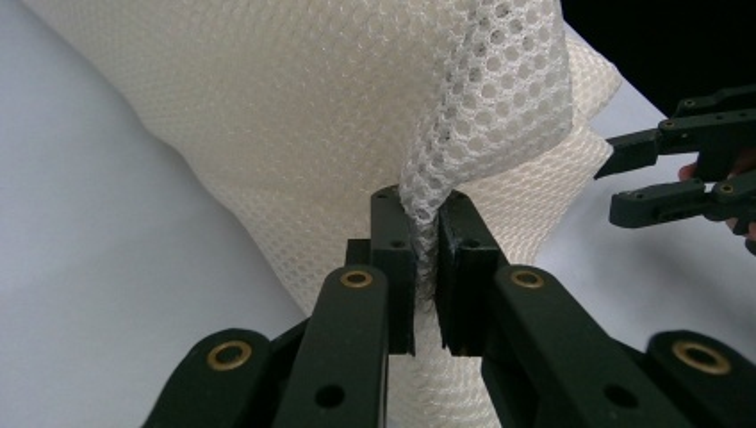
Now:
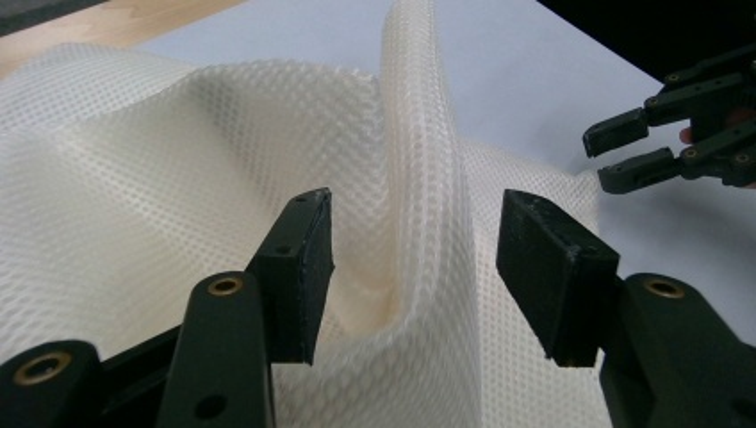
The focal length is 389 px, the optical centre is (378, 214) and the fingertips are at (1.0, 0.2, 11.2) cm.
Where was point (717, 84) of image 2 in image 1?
[741, 116]
